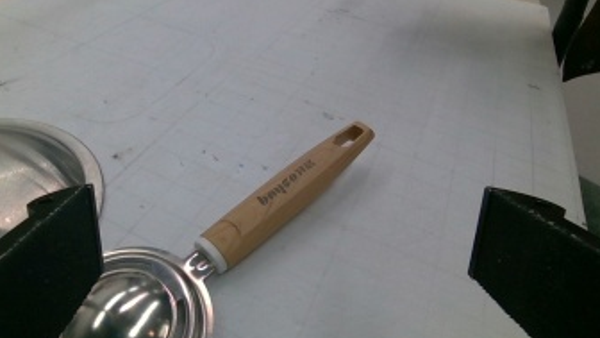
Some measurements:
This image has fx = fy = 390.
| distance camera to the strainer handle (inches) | 7.9 |
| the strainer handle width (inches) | 0.8 |
